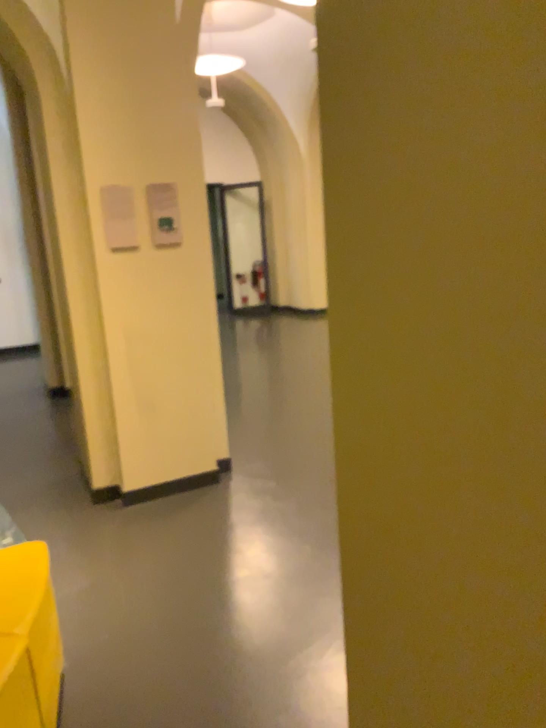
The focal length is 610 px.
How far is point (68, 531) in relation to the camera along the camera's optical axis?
3117mm

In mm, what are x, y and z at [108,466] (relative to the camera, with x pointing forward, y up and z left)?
(3391, -609, 903)

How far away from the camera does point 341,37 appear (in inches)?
23.6

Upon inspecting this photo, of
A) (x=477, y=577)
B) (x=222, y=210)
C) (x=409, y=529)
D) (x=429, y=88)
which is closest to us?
(x=429, y=88)

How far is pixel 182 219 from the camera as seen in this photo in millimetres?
3234

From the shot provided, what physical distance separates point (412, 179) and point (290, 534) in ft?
8.54

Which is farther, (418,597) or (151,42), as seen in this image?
(151,42)

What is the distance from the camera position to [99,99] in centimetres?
299

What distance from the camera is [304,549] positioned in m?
2.80

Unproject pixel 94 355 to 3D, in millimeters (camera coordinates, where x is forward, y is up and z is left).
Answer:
(3297, 3, 955)

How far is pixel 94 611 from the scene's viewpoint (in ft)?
8.03

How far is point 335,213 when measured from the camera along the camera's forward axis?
658mm

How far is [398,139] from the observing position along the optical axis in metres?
0.54

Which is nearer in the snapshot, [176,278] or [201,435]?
[176,278]

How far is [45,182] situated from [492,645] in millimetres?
3208

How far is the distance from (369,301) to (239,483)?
10.1ft

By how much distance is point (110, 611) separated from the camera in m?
2.44

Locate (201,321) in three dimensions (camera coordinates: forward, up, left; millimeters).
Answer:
(3486, 197, 396)

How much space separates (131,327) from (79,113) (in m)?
1.08

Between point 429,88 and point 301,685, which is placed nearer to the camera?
point 429,88

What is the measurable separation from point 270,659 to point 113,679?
0.53 metres

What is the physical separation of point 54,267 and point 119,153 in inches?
28.1

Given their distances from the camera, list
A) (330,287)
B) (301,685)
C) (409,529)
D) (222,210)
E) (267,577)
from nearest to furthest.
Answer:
(409,529) → (330,287) → (301,685) → (267,577) → (222,210)
